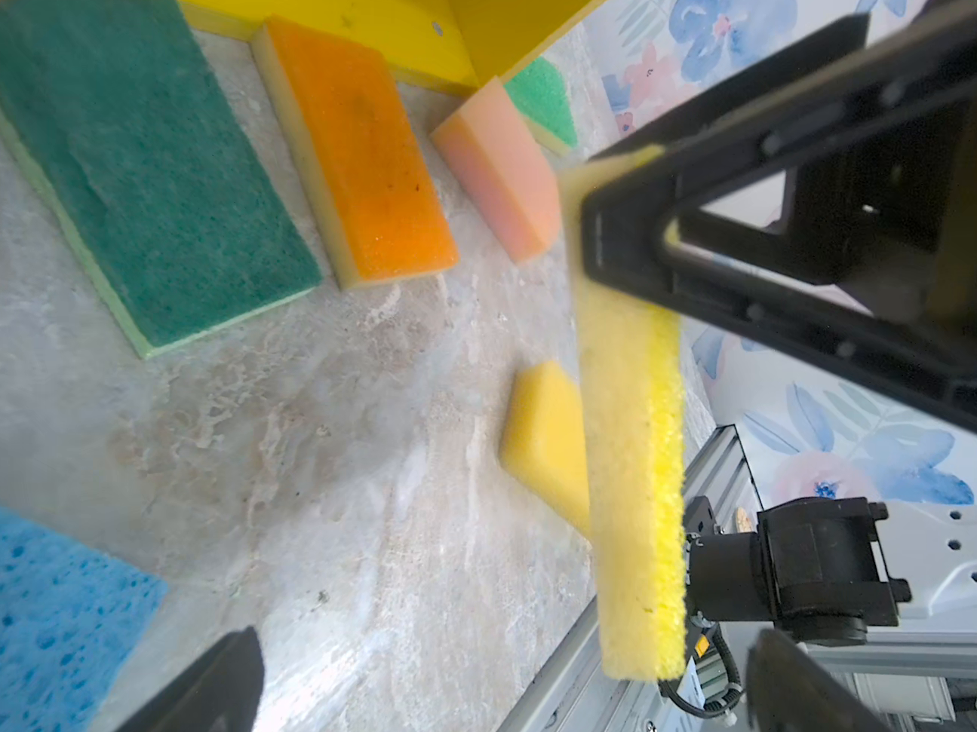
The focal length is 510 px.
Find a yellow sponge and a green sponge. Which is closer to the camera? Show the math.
Yellow sponge: at (628, 331), depth ≈ 10.6 cm
Green sponge: at (80, 58), depth ≈ 15.9 cm
Compare the depths: 10.6 < 15.9
Answer: yellow sponge
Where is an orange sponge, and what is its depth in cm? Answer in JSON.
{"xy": [387, 237], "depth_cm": 24.3}
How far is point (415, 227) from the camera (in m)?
0.259
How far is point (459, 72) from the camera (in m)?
0.348
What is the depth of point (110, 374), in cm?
15.9
